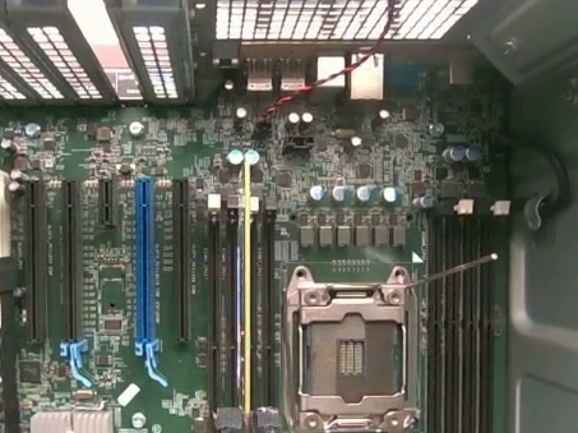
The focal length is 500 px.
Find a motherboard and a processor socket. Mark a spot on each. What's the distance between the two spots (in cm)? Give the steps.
Motherboard: at (222, 256), depth ≈ 28.5 cm
Processor socket: at (350, 334), depth ≈ 28.6 cm
Difference in the image plane ≈ 8.5 cm
Depth difference = 28.6 - 28.5 = 0.1 cm
Distance = √(difference in the image plane² + depth difference²) = √(8.5² + 0.1²) = 8.5 cm
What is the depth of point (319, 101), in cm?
28.3
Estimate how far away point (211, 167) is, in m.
0.29
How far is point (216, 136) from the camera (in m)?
0.29
